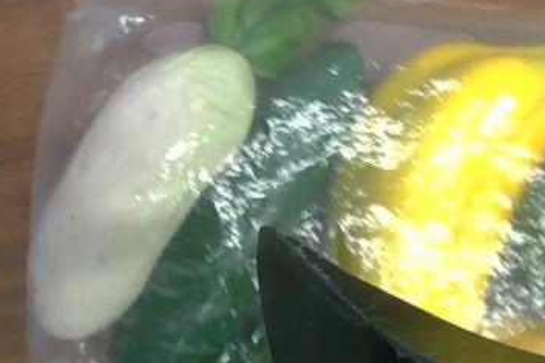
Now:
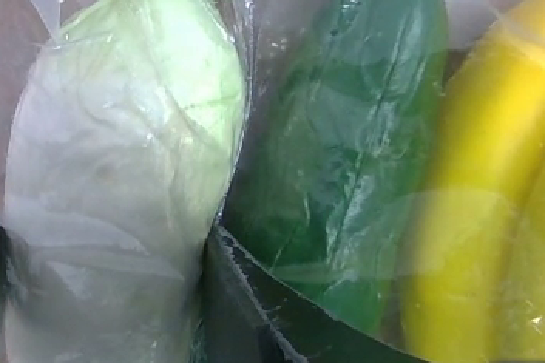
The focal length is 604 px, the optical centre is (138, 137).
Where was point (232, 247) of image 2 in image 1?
on the gripper
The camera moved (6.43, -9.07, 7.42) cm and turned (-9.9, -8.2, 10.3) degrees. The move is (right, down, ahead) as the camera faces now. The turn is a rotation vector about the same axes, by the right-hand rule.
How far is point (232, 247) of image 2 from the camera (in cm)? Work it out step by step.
In image 1: it moves with the camera, so can't triangulate
Estimated depth ≈ 12.5 cm
